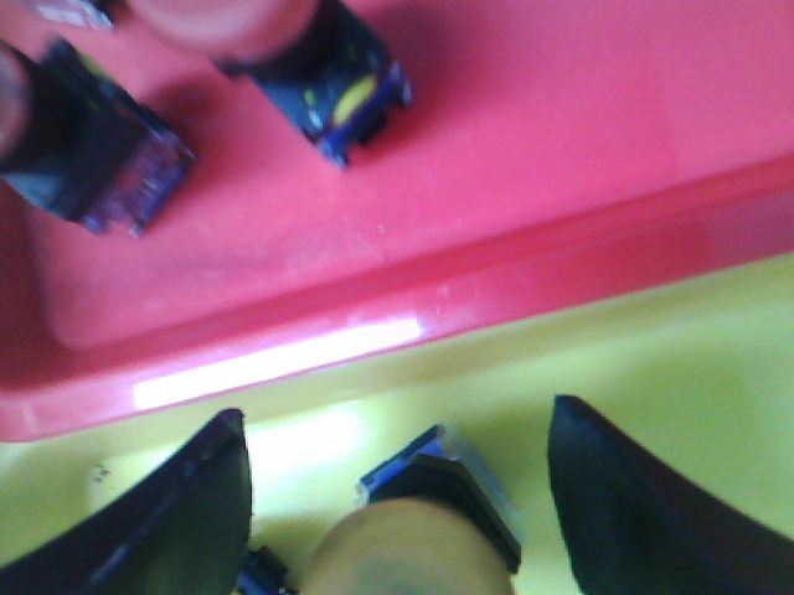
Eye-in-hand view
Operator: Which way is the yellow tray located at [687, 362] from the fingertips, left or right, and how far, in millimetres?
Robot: 76 mm right.
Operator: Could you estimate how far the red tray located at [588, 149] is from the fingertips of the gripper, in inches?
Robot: 4.0 in.
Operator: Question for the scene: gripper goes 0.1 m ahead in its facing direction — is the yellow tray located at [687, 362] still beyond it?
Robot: No.
